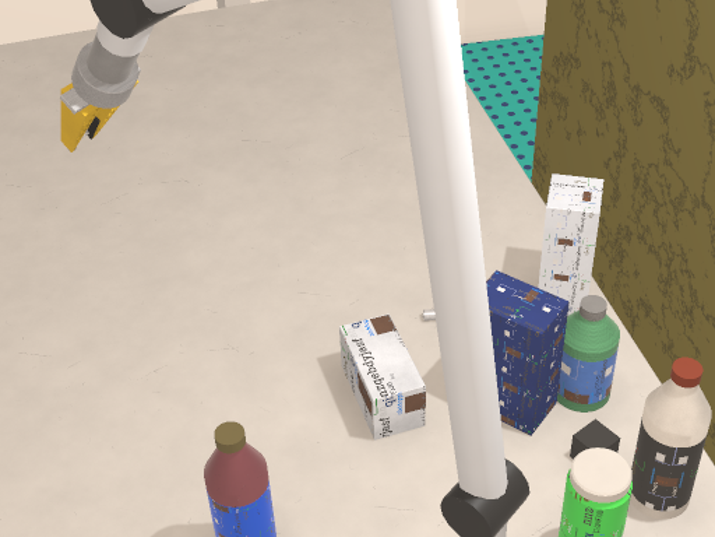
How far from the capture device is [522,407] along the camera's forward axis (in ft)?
4.419

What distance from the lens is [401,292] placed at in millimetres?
1560

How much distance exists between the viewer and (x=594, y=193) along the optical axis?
1.412m

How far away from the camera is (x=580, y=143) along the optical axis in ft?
7.616

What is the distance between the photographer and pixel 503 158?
1.773 metres

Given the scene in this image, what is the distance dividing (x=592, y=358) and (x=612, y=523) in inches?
8.88

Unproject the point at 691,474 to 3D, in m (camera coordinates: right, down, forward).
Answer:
(0.355, 0.219, 1.234)

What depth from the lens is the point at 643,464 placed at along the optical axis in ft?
4.070

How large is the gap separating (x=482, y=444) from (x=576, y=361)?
0.339 m

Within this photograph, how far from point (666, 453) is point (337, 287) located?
53.3 centimetres

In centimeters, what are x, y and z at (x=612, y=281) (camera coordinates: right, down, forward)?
(50.5, 2.6, 230.7)

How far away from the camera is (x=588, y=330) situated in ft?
4.346

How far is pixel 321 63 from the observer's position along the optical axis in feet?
6.522

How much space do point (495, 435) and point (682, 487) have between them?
31.3 cm

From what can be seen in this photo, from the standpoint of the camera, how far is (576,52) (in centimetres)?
225.0

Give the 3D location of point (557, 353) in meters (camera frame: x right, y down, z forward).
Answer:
(0.229, 0.097, 1.331)

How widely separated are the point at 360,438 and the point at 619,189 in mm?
1006

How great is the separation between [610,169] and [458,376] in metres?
1.303
